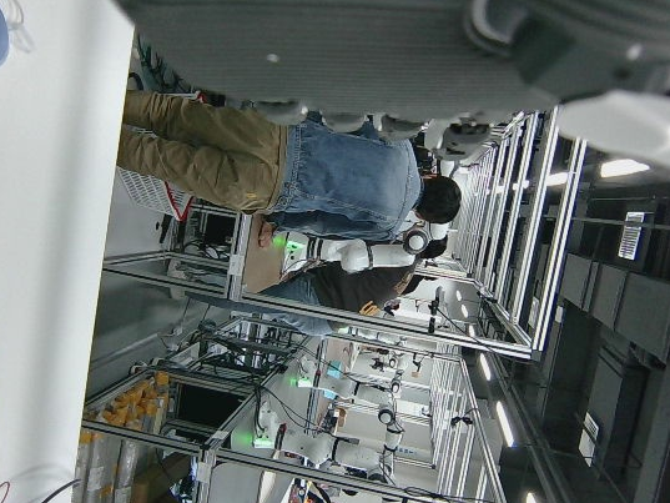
If you stretched a string from the spot at pixel column 442, row 16 straight to the spot at pixel column 242, row 89, how long would it be, in centimetres? Round it.
Answer: The direct distance between the spot at pixel column 442, row 16 and the spot at pixel column 242, row 89 works out to 5 cm.
Which is closer to the camera if you compare the spot at pixel column 552, row 40 and the spot at pixel column 48, row 388?
Answer: Checking the spot at pixel column 552, row 40 against the spot at pixel column 48, row 388, the one with less depth is the spot at pixel column 552, row 40.
Looking at this photo, would you say the spot at pixel column 441, row 14 is nearer to the camera than the spot at pixel column 242, row 89?
Answer: Yes.
What's the depth to the spot at pixel column 442, row 16, in centimetres? Round it.
Answer: The z-distance from the camera to the spot at pixel column 442, row 16 is 9 cm.
Say the depth of the spot at pixel column 407, row 68. Report lengths in centimetres. Round it.
Answer: The distance between the lens and the spot at pixel column 407, row 68 is 10 cm.
what is distance of the spot at pixel column 533, row 21 to the camera
Report lengths in centimetres. Round it.
Answer: The spot at pixel column 533, row 21 has a depth from the camera of 8 cm.
